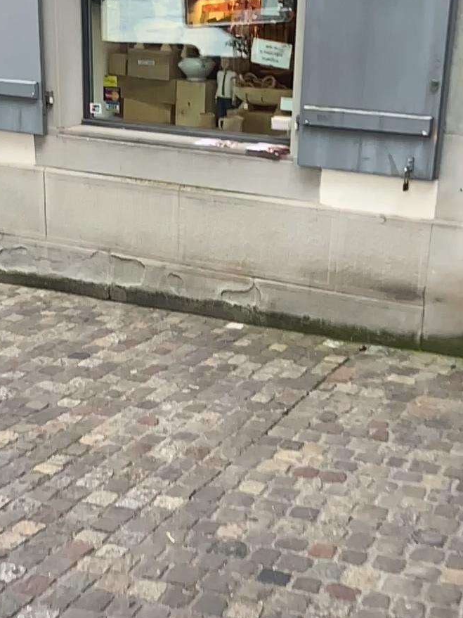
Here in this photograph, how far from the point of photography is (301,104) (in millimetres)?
5048

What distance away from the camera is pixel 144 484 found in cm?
371

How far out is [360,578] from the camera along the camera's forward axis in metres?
3.11

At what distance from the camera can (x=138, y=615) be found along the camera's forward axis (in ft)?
9.58

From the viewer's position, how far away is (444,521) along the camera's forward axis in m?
3.47

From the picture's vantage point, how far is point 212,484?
3703 millimetres

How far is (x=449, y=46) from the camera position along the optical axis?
4.70 m

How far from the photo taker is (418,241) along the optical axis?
506 centimetres

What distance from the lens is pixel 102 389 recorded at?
4.54 metres
